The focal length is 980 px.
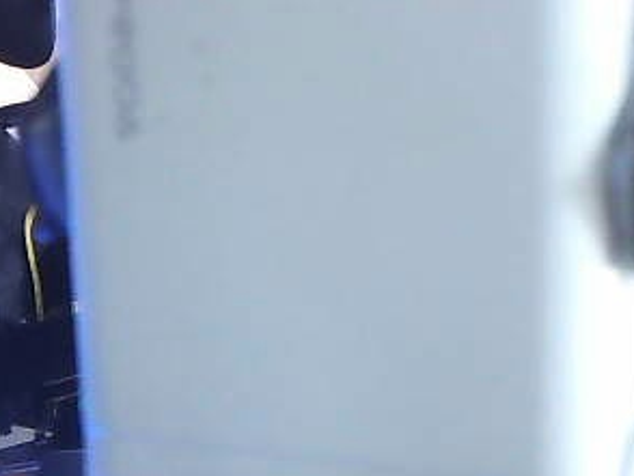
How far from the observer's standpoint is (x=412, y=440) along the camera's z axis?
7.8cm

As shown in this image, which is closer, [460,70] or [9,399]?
[460,70]

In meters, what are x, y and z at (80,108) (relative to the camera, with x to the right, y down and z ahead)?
(-0.019, -0.010, 0.081)

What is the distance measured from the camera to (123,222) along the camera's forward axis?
0.084m

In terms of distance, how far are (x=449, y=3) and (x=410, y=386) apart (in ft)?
0.099

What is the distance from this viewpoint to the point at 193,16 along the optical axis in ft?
0.253

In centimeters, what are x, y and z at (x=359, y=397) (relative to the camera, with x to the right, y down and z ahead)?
(0.3, 1.3, 8.0)

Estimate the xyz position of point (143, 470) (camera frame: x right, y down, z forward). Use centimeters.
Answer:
(-1.5, 2.1, 8.9)

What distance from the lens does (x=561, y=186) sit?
0.241 ft

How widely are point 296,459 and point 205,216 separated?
0.022 m

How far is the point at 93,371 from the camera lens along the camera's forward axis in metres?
0.088

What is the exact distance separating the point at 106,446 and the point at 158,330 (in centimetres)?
1.3

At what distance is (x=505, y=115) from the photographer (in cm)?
7.4

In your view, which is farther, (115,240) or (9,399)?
(9,399)

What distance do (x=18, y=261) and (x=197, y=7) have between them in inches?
49.52

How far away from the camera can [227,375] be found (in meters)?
0.085

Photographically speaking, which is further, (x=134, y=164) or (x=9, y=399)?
(x=9, y=399)

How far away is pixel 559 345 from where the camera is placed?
0.242 feet

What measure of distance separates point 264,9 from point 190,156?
0.013 meters

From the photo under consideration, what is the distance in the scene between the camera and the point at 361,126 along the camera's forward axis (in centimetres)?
7.7
